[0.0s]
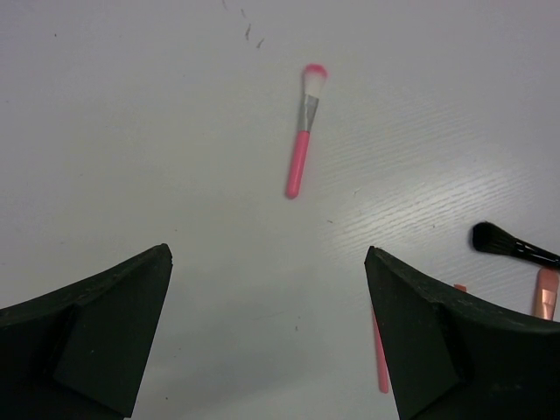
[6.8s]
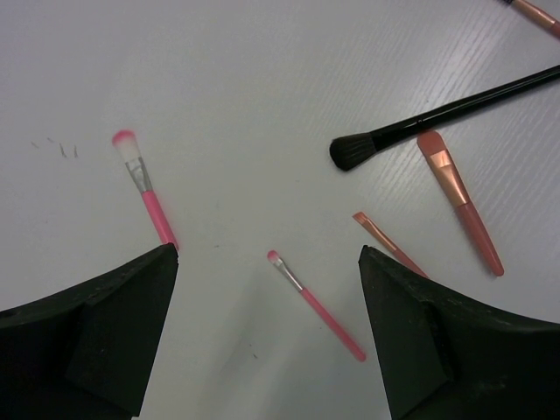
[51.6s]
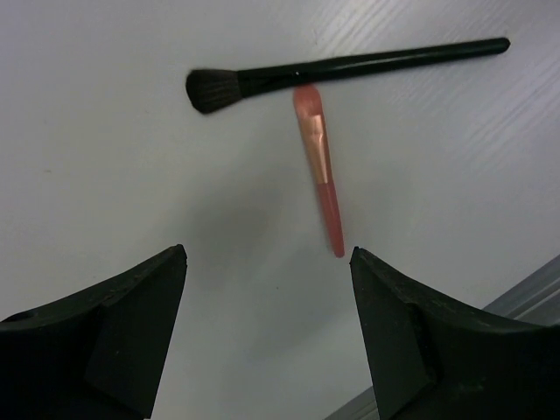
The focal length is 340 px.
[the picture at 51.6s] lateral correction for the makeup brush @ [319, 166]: right 29 mm
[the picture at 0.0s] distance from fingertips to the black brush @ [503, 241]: 226 mm
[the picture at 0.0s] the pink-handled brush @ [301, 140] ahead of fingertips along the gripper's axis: 158 mm
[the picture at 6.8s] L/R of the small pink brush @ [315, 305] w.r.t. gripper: right
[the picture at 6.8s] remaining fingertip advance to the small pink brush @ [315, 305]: 30 mm
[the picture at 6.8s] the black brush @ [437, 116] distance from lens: 235 mm
